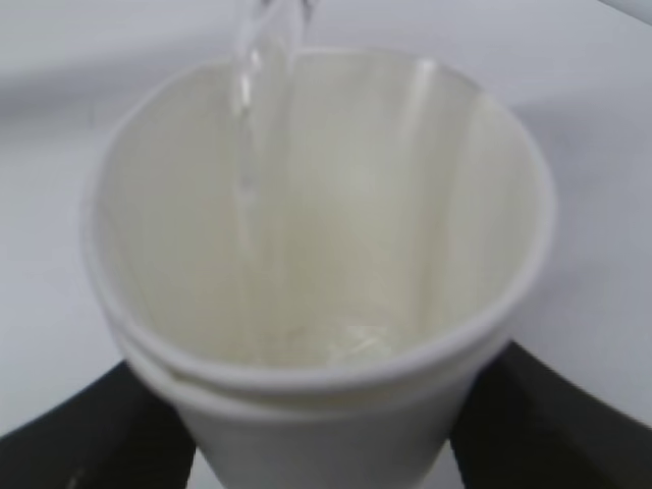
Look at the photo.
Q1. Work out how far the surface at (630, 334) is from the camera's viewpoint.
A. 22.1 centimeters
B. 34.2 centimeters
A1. A

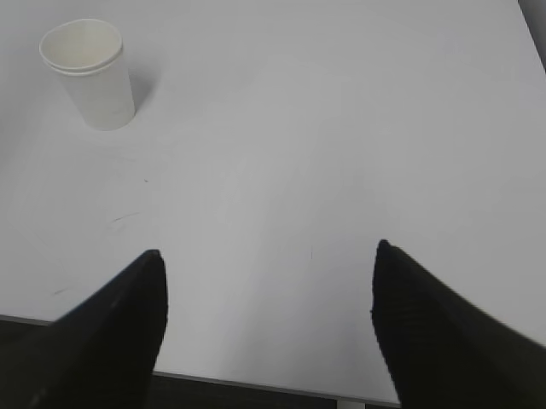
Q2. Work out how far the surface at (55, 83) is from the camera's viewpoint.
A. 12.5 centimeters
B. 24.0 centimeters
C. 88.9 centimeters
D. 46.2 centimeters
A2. D

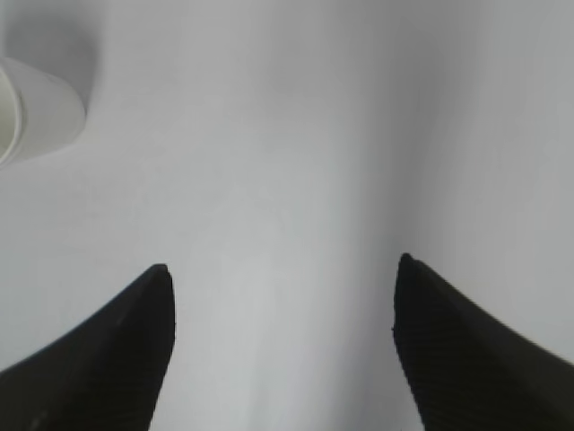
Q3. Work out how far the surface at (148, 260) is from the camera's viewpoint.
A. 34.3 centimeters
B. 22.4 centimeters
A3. A

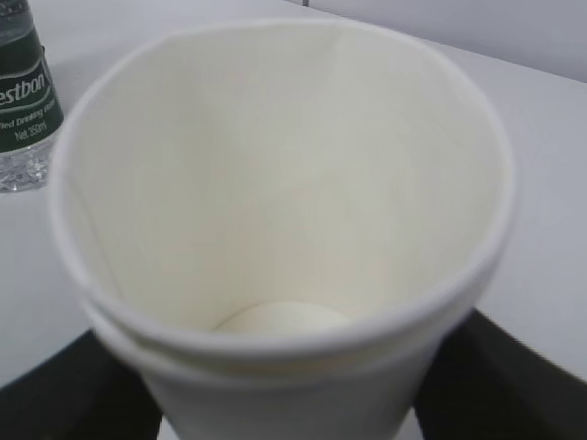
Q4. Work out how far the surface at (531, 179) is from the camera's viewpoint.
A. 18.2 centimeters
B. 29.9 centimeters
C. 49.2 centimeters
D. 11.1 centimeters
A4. B

